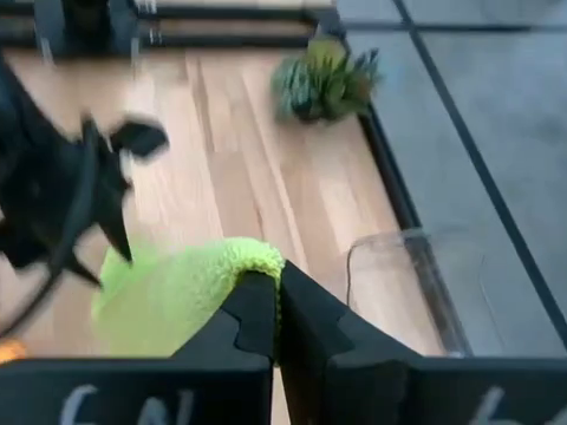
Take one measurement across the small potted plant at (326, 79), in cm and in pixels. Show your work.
Real size: about 11.5 cm
Edges: (326, 37), (326, 121)
Size in the image = 121 - 37 = 84 px
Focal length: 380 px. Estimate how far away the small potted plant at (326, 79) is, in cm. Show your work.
Depth = focal length * real size / size in the image = 380 * 11.5 / 84 = 52.0 cm
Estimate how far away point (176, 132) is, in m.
0.494
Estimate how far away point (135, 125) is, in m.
0.297
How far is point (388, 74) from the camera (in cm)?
175.4
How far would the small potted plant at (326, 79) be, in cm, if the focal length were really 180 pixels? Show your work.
Depth = focal length * real size / size in the image = 180 * 11.5 / 84 = 24.6 cm
